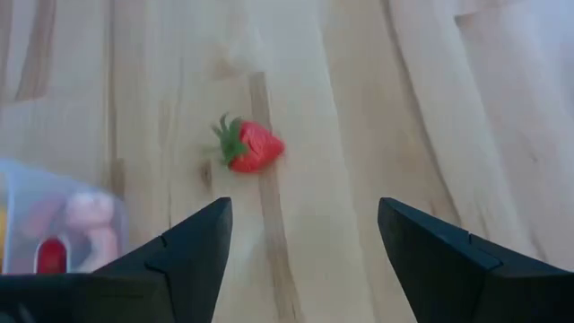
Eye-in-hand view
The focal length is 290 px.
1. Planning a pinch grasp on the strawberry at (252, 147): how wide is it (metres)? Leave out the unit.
0.031
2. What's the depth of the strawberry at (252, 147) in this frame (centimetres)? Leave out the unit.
16.9
